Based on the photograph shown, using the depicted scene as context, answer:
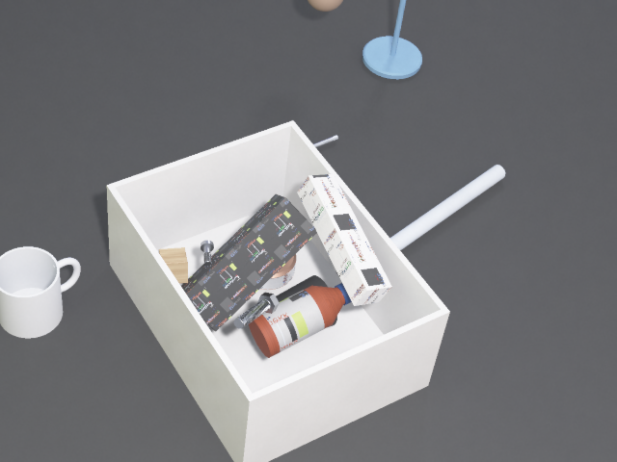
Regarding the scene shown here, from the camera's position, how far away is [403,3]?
6.848ft

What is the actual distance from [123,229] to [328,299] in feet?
0.979

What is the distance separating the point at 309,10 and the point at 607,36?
55.9 centimetres

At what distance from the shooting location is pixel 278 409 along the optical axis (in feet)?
5.029

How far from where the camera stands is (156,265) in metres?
1.616

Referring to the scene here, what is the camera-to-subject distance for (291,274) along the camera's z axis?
181.2 centimetres

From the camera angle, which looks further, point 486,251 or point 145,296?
point 486,251

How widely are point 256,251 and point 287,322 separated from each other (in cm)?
11.5

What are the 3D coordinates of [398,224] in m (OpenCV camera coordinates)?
(0.141, -0.010, 1.926)

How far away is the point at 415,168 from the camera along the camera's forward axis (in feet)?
6.601

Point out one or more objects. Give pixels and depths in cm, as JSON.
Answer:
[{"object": "box", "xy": [344, 240], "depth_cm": 165.4}, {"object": "bottle", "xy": [298, 318], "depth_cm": 164.0}]

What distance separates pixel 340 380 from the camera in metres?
1.570

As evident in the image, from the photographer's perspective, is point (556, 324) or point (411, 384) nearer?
point (411, 384)

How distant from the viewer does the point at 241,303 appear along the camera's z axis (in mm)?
1687

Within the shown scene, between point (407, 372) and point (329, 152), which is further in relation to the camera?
point (329, 152)

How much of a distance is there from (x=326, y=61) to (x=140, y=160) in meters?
0.409

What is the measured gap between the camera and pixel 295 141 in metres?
1.811

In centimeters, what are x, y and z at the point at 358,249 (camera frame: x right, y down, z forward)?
(6.7, 2.5, 165.5)
